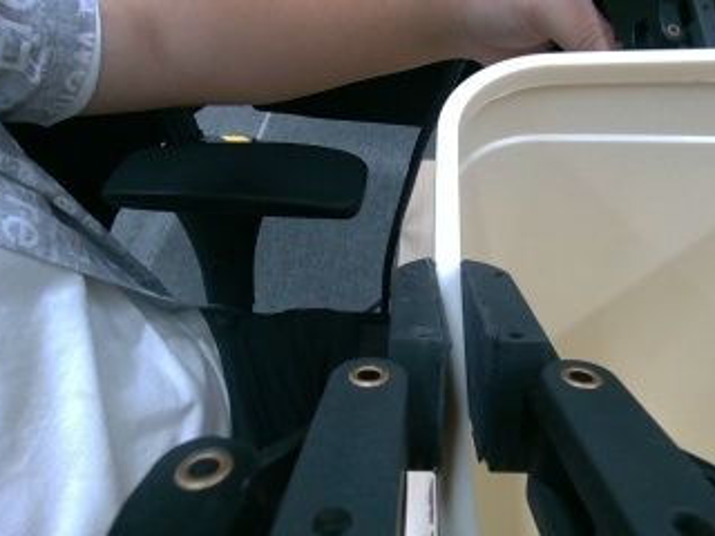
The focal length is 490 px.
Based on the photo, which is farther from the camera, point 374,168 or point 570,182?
point 374,168

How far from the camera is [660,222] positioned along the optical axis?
19.7cm

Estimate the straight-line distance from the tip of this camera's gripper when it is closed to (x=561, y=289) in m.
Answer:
0.132

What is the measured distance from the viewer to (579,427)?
59mm

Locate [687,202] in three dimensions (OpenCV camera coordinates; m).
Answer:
(0.137, -0.028, 0.189)

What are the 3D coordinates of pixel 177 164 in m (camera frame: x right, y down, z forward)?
(-0.180, -0.105, 0.510)

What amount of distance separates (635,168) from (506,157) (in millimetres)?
53

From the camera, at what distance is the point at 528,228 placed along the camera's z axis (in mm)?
205

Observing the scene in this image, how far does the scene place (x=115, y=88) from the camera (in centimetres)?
37.5

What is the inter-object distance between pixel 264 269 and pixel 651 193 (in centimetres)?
114.5

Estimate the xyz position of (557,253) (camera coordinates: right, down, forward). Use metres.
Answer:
(0.090, -0.007, 0.211)

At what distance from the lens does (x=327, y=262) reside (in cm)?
127.4

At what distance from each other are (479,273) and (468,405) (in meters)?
0.031

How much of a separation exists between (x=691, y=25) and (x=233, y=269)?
490mm

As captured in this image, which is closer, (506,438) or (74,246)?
(506,438)

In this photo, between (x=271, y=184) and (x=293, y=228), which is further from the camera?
(x=293, y=228)

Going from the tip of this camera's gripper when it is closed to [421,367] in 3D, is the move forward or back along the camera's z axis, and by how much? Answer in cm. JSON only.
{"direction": "back", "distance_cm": 3.0}

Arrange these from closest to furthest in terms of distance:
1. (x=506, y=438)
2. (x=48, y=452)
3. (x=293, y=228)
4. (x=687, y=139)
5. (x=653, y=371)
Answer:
(x=506, y=438), (x=687, y=139), (x=653, y=371), (x=48, y=452), (x=293, y=228)

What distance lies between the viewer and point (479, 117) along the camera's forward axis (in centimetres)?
17.3

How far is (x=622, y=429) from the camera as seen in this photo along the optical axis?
0.058 m

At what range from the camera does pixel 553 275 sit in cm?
21.6

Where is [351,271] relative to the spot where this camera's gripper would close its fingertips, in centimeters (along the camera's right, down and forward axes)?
(-3.1, 0.2, 114.3)

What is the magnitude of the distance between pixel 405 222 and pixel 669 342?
0.321m

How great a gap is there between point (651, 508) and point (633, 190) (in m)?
0.175

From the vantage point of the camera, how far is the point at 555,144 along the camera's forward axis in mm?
181

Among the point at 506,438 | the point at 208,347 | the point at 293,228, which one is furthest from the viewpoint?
the point at 293,228

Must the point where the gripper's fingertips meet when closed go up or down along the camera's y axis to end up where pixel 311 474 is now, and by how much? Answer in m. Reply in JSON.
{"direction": "down", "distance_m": 0.017}
